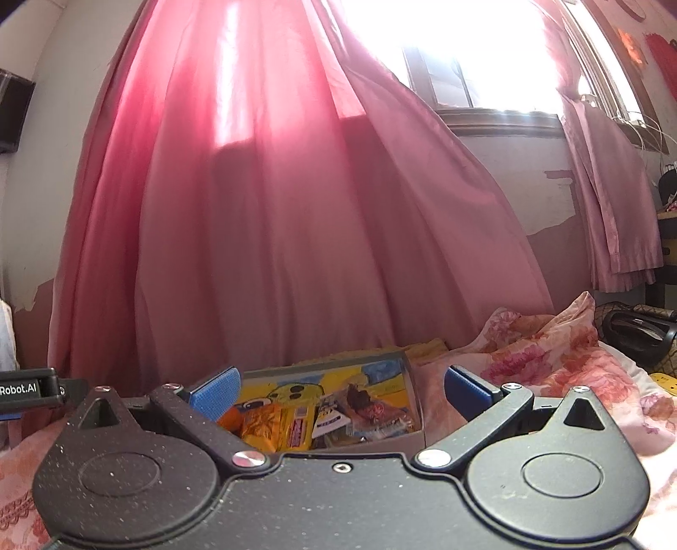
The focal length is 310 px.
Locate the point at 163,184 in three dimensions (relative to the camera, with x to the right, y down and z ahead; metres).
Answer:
(-0.370, -0.222, 0.553)

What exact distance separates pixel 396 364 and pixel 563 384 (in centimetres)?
27.5

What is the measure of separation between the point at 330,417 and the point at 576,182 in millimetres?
780

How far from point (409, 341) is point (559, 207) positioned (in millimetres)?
497

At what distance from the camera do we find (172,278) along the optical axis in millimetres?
597

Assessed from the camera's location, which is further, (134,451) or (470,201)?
(470,201)

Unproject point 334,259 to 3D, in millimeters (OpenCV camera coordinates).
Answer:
(-15, -64, 624)

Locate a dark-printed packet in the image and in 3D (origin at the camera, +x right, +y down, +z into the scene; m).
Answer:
[364,406], at (0.026, 0.134, 0.350)

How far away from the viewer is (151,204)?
54.4 centimetres

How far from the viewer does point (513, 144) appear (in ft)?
2.035

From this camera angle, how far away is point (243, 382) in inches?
21.96

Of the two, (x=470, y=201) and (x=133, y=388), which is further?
(x=133, y=388)

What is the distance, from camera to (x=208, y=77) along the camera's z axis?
600mm

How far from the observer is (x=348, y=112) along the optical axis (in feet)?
2.018

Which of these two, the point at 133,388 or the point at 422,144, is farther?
the point at 133,388

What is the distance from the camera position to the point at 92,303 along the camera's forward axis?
1.703 ft

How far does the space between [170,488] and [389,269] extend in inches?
24.50

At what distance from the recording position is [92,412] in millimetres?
65
